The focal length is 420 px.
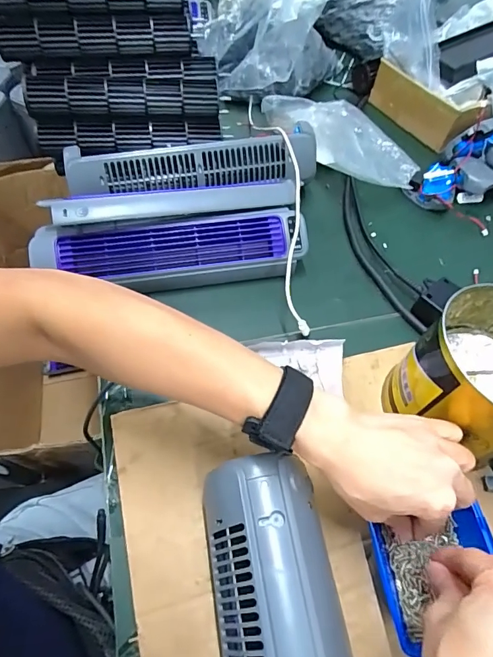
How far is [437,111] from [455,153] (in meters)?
0.068

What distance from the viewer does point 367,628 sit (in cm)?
31.8

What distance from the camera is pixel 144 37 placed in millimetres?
477

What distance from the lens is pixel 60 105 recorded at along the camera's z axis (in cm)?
47.1

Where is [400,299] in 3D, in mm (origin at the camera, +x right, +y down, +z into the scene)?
(179, -35, 486)

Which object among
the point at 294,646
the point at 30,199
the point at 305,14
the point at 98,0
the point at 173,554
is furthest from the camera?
the point at 30,199

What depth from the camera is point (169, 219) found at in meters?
0.453

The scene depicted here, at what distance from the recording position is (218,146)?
49.6 cm

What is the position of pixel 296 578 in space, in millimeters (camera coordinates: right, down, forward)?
(31, 155, 264)

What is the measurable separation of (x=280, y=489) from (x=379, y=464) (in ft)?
0.230

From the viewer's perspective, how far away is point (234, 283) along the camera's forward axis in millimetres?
479

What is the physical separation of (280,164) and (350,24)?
0.385 m

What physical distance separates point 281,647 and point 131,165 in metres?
0.468

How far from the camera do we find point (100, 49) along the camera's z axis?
0.475m

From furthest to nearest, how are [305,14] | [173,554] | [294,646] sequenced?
1. [305,14]
2. [173,554]
3. [294,646]

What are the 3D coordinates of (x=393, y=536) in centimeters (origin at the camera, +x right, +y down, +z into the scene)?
(11.8, 16.8, 34.3)

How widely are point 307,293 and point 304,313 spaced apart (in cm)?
2.9

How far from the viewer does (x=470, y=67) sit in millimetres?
597

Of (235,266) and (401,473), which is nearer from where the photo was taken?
(401,473)

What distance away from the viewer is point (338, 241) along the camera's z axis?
20.79 inches

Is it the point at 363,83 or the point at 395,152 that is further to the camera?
the point at 363,83

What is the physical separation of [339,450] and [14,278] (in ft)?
0.770

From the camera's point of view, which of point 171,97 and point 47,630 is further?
point 171,97
